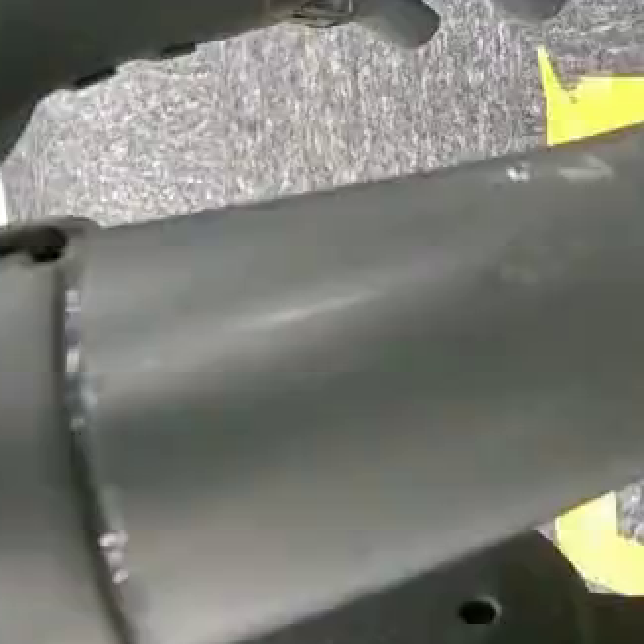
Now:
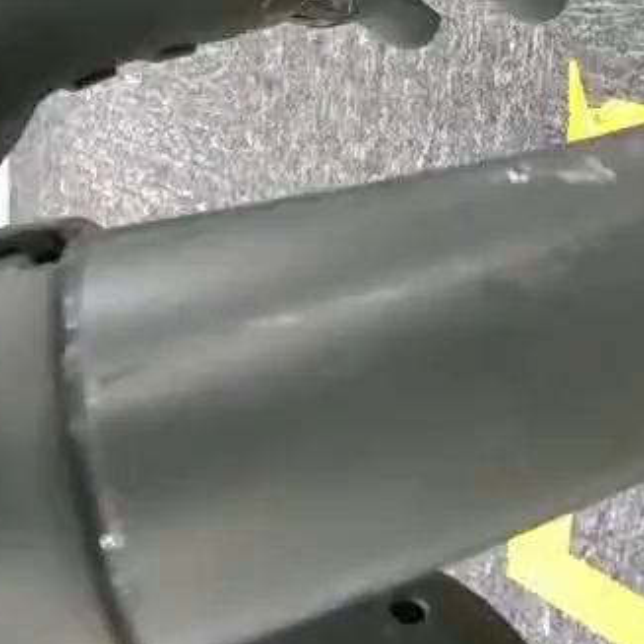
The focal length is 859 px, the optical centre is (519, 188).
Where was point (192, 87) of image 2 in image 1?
[177, 143]
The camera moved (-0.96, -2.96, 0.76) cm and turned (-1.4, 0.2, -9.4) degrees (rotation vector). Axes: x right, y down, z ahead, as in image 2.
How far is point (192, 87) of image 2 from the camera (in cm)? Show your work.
Same point in image 1: (177, 143)
Lens distortion: small
Corrected for the turn = (177, 143) rotated by (1.4, -0.2, 9.4) degrees = (186, 66)
Parallax in y = 66 − 87 = -21 px
Pixels from centre = 66 − 188 = -122 px
Depth = (focal length × move down − pixels from centre × move ahead) / parallax = (859 × (-2.96) − (-122) × 0.76) / (-21) = (-2542.64 − (-92.72)) / (-21) = -2449.92 / (-21) = 116.7 cm
